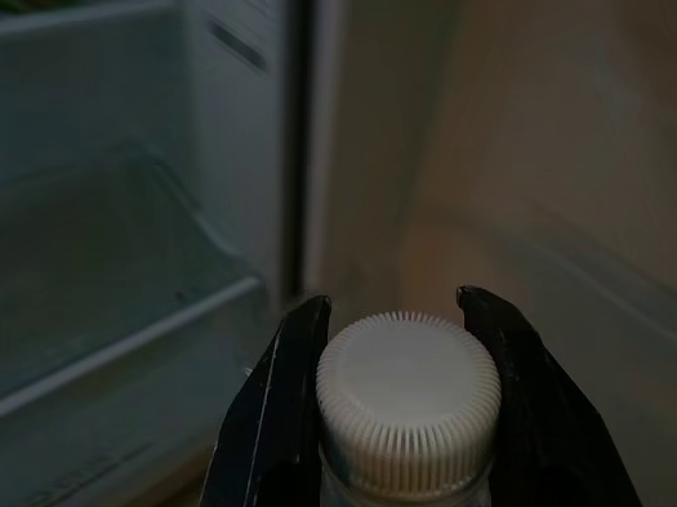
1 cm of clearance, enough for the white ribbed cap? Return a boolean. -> False
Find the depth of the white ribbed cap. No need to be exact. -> Around 7 cm.
